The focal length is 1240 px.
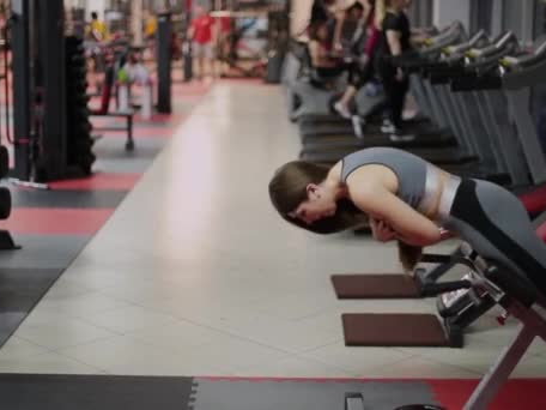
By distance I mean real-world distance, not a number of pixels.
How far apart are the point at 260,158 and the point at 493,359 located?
6402mm

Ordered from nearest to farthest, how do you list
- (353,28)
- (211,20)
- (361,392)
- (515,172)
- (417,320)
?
(361,392) < (417,320) < (515,172) < (353,28) < (211,20)

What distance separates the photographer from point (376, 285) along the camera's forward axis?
6408 millimetres

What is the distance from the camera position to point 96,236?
783cm

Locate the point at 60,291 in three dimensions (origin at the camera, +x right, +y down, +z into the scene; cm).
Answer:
(-108, 44, 635)

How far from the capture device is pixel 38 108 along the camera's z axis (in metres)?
9.65

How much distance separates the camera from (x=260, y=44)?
73.3 ft

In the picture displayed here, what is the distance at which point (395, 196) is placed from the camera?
3701mm

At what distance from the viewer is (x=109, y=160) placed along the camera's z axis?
1144 centimetres

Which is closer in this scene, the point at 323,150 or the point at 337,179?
the point at 337,179

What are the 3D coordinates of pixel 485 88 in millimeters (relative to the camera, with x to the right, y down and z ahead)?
(1302, -715, 7603)

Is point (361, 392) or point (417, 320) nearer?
point (361, 392)

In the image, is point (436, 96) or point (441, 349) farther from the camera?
point (436, 96)

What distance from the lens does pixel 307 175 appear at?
381cm

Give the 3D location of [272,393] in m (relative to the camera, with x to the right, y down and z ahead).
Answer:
(0.00, 0.71, 4.67)

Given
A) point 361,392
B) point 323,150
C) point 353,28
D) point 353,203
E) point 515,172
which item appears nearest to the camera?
point 353,203

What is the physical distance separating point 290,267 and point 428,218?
3242 millimetres

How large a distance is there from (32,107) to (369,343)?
190 inches

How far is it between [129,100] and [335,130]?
115 inches

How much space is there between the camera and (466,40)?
10646mm

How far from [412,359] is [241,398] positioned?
35.2 inches

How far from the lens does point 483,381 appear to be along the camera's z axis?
4000mm

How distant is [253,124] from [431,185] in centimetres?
1063
